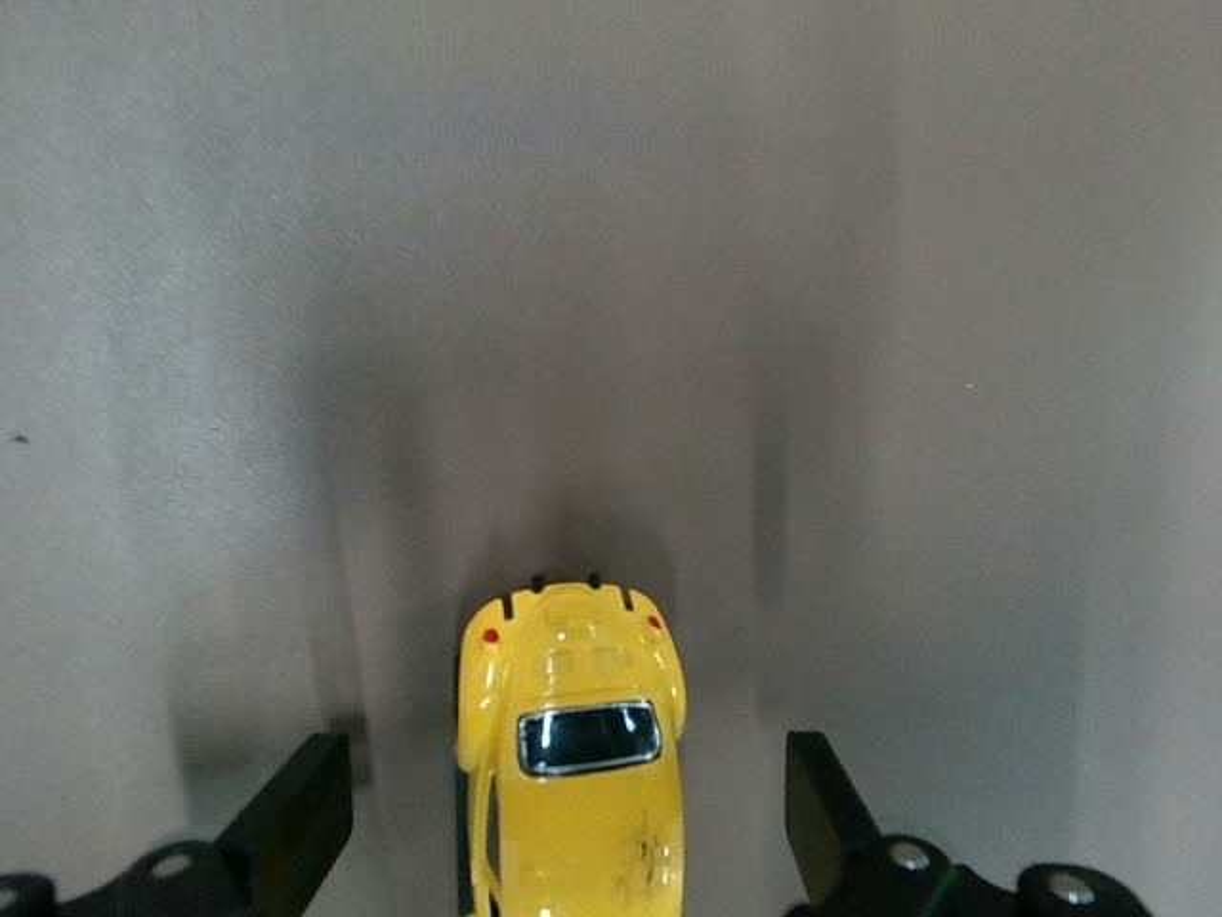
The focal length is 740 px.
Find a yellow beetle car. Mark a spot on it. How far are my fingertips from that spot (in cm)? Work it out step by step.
Where the fingertips would meet: pixel (570, 746), depth ≈ 16.4 cm
Yellow beetle car: pixel (569, 677), depth ≈ 13.3 cm
Forward = object depth - fingertip depth = 13.3 - 16.4 = -3.1 cm
Right of the fingertips ≈ 0.2 cm
Down from the fingertips ≈ -2.4 cm
Straight-line distance = sqrt(forward^2 + right^2 + down^2) = sqrt((-3.1)^2 + 0.2^2 + (-2.4)^2) = 3.9 cm
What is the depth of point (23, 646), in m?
0.131
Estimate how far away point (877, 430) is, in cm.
16.8
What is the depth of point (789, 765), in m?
0.143
